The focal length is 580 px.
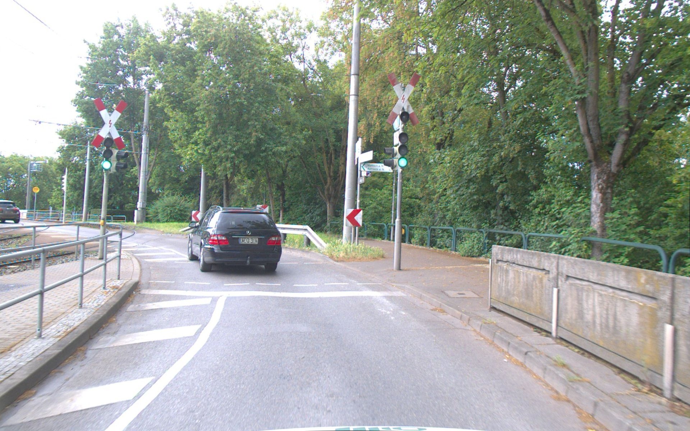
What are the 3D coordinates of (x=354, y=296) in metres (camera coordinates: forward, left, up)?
(10.33, -0.07, -1.43)

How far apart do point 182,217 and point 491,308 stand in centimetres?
4176

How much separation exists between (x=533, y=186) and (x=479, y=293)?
7.23m

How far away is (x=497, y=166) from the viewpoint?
16584mm

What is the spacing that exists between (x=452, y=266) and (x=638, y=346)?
9.71m

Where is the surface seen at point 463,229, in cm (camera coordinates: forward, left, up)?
(2227, -432, -64)

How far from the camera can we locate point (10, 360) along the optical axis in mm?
5351

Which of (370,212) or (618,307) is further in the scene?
(370,212)

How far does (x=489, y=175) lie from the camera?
18.1 m

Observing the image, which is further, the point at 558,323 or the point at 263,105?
the point at 263,105

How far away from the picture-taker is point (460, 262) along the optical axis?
1551 cm

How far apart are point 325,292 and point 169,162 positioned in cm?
4463

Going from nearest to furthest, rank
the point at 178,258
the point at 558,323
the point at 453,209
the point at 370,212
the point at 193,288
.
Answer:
the point at 558,323 → the point at 193,288 → the point at 178,258 → the point at 453,209 → the point at 370,212

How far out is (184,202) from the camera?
4730cm

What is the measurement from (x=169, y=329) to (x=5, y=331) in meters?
1.80

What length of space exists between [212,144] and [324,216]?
1520 centimetres

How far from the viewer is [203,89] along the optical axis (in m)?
27.6

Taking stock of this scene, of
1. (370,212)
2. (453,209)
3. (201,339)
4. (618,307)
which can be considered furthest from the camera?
(370,212)

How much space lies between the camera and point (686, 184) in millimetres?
9029

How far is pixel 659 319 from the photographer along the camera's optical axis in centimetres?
460

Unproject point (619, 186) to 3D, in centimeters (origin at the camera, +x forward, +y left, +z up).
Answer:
(1306, -606, 54)

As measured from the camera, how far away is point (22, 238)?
24.1m

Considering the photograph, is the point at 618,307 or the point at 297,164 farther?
the point at 297,164
